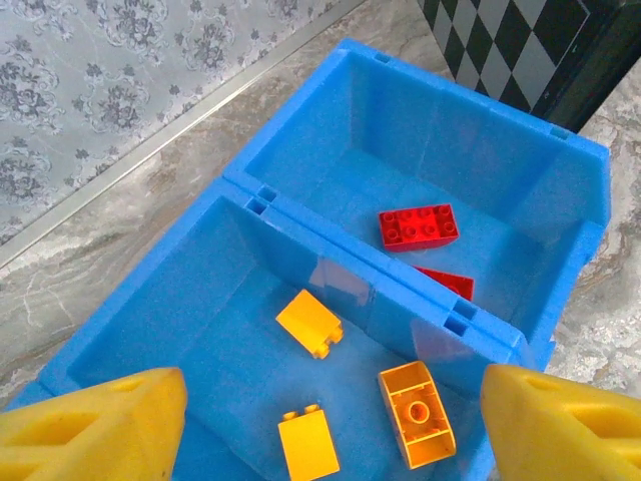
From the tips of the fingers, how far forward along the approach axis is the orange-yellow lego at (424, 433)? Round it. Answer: about 11 centimetres
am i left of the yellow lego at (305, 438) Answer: no
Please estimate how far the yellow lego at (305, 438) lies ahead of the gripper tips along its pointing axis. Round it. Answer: about 11 centimetres
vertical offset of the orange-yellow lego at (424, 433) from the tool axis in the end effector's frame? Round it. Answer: 15 centimetres down
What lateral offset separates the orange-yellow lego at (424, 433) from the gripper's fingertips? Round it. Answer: 6 centimetres to the right
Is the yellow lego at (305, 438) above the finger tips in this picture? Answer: no
